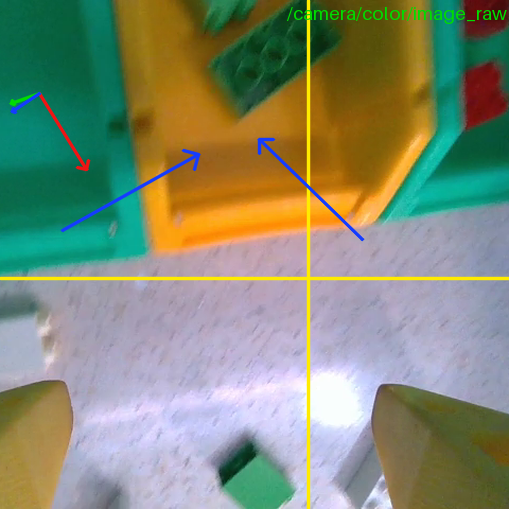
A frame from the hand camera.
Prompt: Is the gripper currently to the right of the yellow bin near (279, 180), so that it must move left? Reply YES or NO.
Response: NO.

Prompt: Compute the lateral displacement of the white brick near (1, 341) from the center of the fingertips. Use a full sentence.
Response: The left/right gap between the gripper fingers and the white brick near (1, 341) measures 4.5 inches left.

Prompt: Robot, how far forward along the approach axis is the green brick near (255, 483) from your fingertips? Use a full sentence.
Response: The axial distance from the jaws to the green brick near (255, 483) is 3.6 inches.

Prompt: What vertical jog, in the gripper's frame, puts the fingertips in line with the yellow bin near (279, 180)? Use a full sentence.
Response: From the hand camera's perspective, the yellow bin near (279, 180) is offset from the gripper centerline by 0.1 inches up.

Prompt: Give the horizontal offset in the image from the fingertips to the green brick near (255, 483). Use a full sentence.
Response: The left-right offset of the green brick near (255, 483) with respect to the end effector is 0.8 inches right.

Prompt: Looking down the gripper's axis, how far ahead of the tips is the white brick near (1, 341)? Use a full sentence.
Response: Ignoring sideways offset, the white brick near (1, 341) is ahead of the fingertips along the gripper's axis by 4.0 inches.

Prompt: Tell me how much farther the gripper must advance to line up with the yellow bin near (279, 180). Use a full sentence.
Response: Ignoring sideways offset, the yellow bin near (279, 180) is ahead of the fingertips along the gripper's axis by 6.4 inches.

